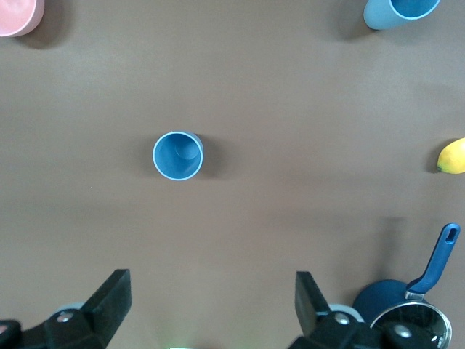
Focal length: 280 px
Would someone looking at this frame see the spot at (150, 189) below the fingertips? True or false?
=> false
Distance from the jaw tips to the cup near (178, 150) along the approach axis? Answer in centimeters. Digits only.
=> 39.0
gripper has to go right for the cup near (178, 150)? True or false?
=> false
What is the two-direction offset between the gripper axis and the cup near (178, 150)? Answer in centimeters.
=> left 9.4 / up 6.3
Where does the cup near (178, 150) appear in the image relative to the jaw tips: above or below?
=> above
